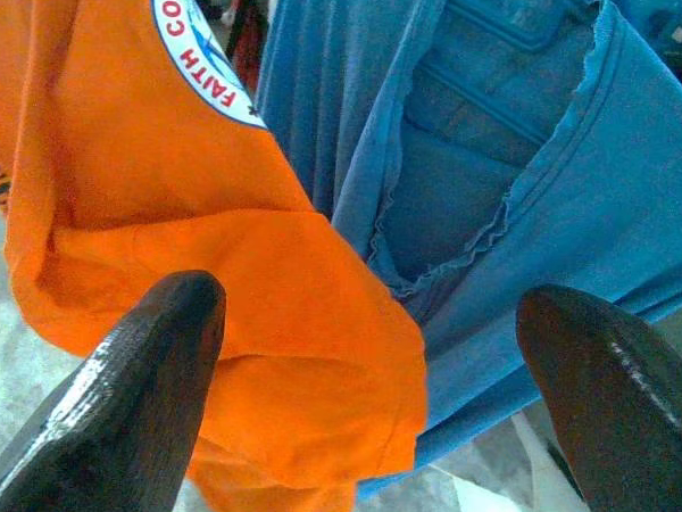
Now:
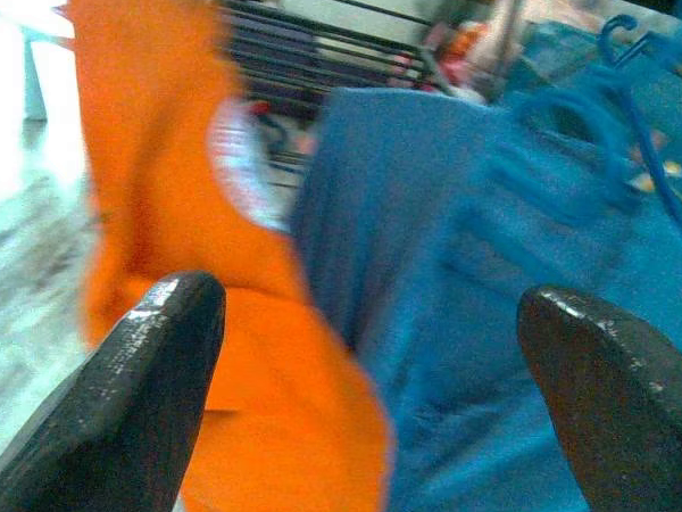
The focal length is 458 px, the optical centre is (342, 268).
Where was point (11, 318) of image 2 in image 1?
out of view
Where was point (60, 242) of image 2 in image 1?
out of view
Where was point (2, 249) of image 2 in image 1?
out of view
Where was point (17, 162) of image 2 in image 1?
out of view
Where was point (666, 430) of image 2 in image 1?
on the gripper
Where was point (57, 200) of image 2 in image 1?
out of view
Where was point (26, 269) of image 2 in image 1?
out of view
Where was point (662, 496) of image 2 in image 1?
on the gripper
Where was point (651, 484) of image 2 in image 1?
on the gripper
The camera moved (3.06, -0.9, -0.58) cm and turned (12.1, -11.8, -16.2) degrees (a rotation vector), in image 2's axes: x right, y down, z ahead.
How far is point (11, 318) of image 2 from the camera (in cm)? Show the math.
Same point in image 1: out of view, so can't triangulate
Depth: about 82.6 cm
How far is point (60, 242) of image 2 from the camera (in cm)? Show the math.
Same point in image 1: out of view, so can't triangulate
Depth: about 96.8 cm
